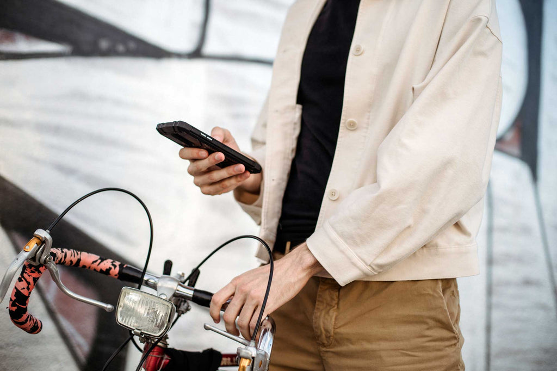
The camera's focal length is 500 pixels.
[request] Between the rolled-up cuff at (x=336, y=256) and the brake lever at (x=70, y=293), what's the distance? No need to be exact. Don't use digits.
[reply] Three hundred seventy-eight millimetres.
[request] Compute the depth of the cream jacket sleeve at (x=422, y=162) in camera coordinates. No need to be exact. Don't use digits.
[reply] Six hundred sixty-nine millimetres.
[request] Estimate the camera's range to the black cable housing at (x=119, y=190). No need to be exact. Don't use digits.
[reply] Seven hundred forty-one millimetres.
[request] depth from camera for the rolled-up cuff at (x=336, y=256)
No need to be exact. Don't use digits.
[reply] Six hundred eighty millimetres.
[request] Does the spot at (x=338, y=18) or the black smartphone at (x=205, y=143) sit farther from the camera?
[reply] The spot at (x=338, y=18).
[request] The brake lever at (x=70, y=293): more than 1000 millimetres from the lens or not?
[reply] No.
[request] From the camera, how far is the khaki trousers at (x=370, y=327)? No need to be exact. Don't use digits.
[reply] Seven hundred sixty-two millimetres.
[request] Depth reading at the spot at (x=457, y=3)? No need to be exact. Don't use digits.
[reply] Seven hundred fifty-four millimetres.
